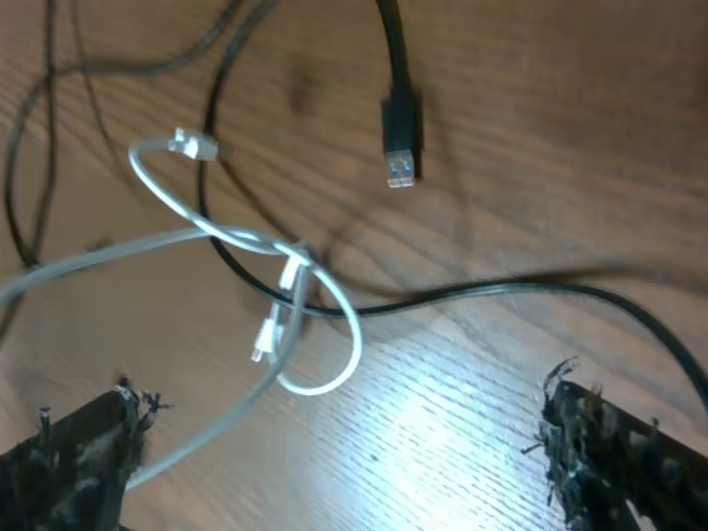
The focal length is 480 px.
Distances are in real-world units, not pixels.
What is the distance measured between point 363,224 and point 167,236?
14.3 cm

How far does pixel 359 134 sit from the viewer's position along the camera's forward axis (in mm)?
228

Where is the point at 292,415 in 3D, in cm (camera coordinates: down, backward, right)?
(8.2, -26.1, -3.4)

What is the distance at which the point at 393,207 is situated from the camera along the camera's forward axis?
22.2 centimetres

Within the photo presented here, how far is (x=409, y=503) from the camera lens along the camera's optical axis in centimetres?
23.0

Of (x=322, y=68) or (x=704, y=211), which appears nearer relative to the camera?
(x=704, y=211)

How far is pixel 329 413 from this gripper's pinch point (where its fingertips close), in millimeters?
159

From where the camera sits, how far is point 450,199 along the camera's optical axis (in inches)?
8.22

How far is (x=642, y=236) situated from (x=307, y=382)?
166mm

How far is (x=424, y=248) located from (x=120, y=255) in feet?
0.738

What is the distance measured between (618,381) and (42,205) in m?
0.412

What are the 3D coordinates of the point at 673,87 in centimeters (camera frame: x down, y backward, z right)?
(-6.0, -16.7, 10.8)

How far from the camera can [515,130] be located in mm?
193

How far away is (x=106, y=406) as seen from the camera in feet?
0.286

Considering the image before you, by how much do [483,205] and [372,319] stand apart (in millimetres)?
74

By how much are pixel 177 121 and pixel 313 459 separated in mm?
214

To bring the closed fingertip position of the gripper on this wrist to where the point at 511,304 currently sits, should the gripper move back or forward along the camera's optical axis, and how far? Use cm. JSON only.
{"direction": "forward", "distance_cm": 10.5}

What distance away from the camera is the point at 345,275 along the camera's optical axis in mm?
237

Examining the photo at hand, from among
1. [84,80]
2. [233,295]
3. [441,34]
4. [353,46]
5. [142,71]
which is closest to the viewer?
[441,34]

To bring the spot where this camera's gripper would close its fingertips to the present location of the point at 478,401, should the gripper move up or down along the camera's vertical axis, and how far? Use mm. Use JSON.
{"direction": "down", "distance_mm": 24}

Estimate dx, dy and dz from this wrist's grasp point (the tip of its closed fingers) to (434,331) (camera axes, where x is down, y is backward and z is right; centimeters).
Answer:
(-0.5, -12.2, 4.1)

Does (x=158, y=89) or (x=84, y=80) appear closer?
(x=158, y=89)

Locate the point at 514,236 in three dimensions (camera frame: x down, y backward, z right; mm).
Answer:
(-12, -197, 64)

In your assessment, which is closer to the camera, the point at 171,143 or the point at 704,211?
the point at 704,211

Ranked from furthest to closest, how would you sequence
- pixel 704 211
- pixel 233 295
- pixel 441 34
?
pixel 233 295 → pixel 441 34 → pixel 704 211

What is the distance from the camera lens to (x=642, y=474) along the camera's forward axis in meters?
0.071

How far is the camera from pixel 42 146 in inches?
14.51
